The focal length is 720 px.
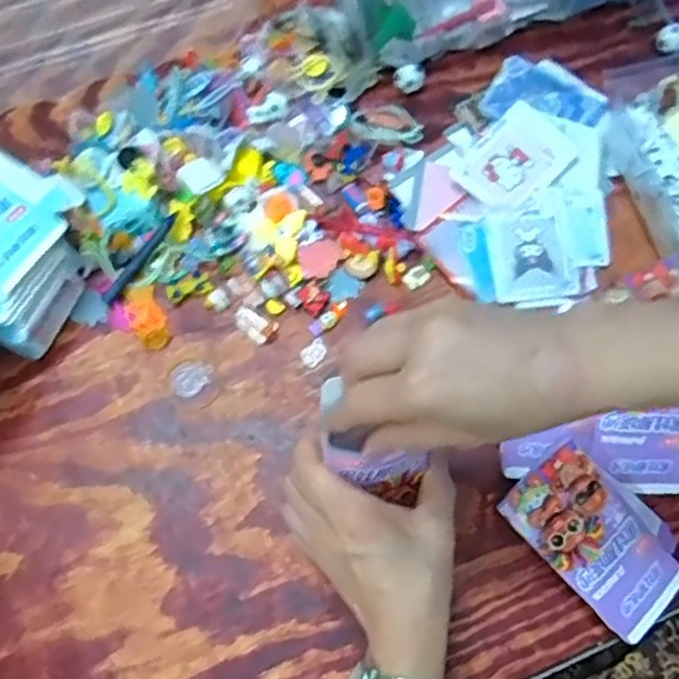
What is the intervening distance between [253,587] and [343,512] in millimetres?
119

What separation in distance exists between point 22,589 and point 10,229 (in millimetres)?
243

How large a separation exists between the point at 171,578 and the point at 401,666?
0.590 ft

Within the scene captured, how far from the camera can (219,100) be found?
59.1 cm

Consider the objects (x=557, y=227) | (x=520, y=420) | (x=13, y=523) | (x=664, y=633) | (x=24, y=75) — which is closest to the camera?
(x=520, y=420)

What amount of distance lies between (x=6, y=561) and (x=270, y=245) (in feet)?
0.946

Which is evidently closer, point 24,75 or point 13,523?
point 13,523

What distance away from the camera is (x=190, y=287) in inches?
21.70

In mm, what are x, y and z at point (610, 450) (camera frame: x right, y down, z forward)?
(183, 75, 472)

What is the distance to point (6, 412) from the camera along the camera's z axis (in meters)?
0.521

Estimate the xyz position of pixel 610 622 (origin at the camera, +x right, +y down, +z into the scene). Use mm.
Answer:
(169, 177, 427)

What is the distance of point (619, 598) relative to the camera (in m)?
0.429

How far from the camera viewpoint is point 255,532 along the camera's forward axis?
0.478 m

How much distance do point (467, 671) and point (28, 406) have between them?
35.4 centimetres

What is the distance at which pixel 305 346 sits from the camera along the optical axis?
530 mm

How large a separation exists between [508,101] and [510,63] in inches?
1.83

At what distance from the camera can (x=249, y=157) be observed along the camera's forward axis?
577mm

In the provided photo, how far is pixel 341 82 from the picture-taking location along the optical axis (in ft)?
1.999

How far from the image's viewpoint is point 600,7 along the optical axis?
640 mm

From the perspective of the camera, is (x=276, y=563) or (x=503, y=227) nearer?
(x=276, y=563)

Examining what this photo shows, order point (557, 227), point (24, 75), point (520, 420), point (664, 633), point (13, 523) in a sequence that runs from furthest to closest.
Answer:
point (24, 75) → point (557, 227) → point (13, 523) → point (664, 633) → point (520, 420)

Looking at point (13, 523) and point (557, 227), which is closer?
point (13, 523)

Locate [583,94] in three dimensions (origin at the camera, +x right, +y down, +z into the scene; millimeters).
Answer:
(201, -199, 603)
